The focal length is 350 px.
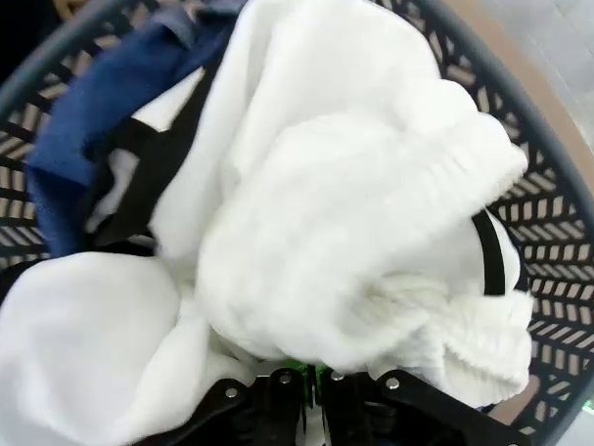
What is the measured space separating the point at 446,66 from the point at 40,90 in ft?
0.62

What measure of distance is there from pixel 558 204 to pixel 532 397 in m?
0.11

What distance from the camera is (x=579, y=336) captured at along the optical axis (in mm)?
159

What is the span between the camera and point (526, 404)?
15.8 centimetres

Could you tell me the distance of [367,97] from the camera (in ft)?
0.38

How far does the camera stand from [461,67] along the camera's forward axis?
144mm

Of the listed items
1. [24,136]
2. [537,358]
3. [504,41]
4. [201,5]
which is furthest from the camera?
[504,41]

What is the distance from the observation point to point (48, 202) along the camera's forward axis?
116 millimetres

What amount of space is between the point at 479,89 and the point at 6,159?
228mm

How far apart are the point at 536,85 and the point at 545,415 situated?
29.5cm

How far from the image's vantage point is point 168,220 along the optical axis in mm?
117

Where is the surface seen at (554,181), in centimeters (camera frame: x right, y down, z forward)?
(12.7, -2.1, 14.2)

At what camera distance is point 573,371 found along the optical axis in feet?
0.48

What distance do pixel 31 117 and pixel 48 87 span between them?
1.7cm

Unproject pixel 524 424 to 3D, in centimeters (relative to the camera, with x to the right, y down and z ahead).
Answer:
(12.9, 11.5, 14.7)

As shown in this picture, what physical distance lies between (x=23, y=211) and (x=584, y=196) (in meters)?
0.28

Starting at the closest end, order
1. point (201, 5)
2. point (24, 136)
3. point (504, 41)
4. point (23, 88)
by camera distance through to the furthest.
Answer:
point (23, 88) < point (24, 136) < point (201, 5) < point (504, 41)

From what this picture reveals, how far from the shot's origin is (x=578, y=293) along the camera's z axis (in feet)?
0.57

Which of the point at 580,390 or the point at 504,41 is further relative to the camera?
the point at 504,41

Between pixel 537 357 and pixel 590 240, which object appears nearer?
pixel 590 240

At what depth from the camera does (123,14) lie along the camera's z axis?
122 millimetres

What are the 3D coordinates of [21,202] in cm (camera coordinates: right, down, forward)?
(-14.1, -1.0, 14.1)

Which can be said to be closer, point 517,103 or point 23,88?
point 23,88
